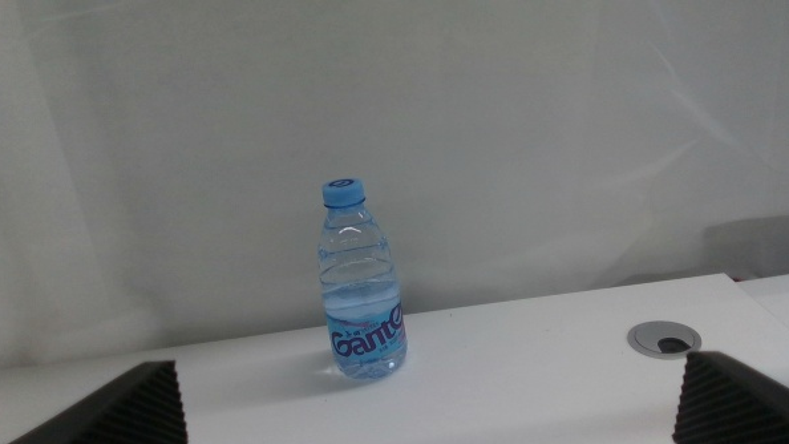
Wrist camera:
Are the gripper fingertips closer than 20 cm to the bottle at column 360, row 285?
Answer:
no
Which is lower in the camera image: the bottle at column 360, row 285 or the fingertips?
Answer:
the fingertips
